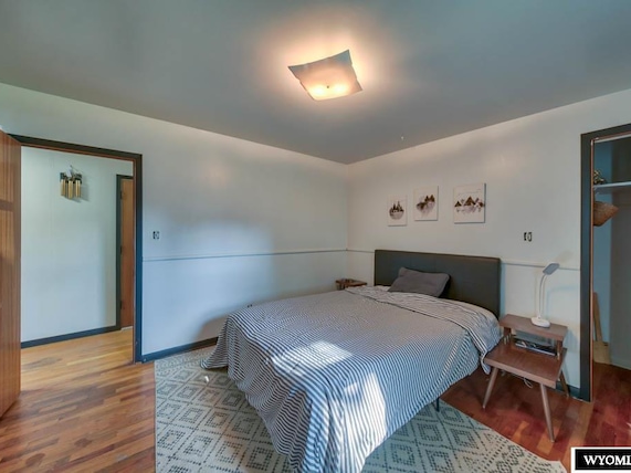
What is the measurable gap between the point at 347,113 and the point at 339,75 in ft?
2.70

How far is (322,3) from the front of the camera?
4.34ft

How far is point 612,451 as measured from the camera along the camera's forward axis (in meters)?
1.59

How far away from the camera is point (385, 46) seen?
5.28ft

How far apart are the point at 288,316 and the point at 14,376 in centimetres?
216

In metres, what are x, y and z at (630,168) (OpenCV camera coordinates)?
(3.16, -0.68, 2.54)

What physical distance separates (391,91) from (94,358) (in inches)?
154

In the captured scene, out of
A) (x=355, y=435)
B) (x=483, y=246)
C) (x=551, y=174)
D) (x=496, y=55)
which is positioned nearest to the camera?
(x=355, y=435)

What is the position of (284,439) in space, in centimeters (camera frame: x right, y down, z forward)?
(-15, 105, 143)

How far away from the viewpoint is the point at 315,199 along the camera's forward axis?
164 inches

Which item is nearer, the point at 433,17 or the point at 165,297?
the point at 433,17

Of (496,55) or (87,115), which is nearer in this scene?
(496,55)

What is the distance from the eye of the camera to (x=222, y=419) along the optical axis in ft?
6.62

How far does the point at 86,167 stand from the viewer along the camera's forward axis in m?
3.70

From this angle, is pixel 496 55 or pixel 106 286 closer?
pixel 496 55

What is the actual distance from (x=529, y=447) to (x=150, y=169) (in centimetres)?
386

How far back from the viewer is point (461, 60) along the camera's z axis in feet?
5.61

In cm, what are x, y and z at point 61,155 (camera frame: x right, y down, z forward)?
(-307, -99, 350)

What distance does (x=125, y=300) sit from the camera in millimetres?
3966

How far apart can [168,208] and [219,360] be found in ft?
5.44

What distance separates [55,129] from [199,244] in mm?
1539

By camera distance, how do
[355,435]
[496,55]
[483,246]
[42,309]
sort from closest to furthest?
1. [355,435]
2. [496,55]
3. [483,246]
4. [42,309]

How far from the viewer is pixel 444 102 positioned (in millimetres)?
2270
